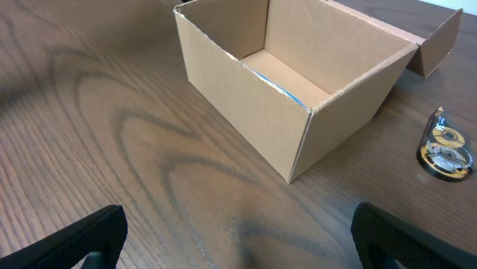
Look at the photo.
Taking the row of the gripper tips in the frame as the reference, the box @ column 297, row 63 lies above it.
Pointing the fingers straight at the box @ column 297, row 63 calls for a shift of 3.2 inches right and 0.9 inches up.
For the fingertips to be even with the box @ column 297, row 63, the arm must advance 10.6 inches.
